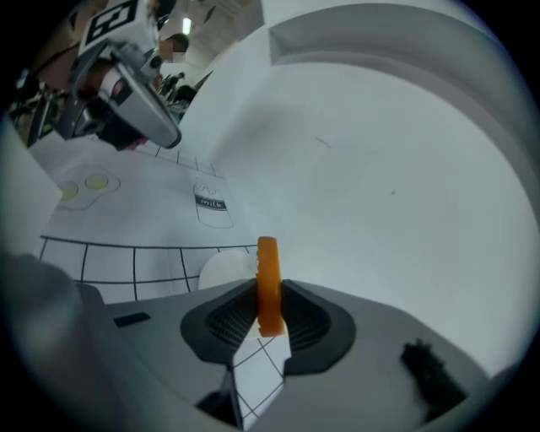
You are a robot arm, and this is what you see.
How far is the point at (224, 271) from me, looking through this camera?
Roughly 20.6cm from the viewpoint.
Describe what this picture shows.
A gripper with black fingertips holds an orange object over a white surface with printed line drawings, beside a large white curved object, with another gripper at the upper left.
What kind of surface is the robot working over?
A white surface with black grid lines and drawings
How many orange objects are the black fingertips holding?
One
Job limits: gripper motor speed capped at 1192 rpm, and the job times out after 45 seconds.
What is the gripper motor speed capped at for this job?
1192 rpm
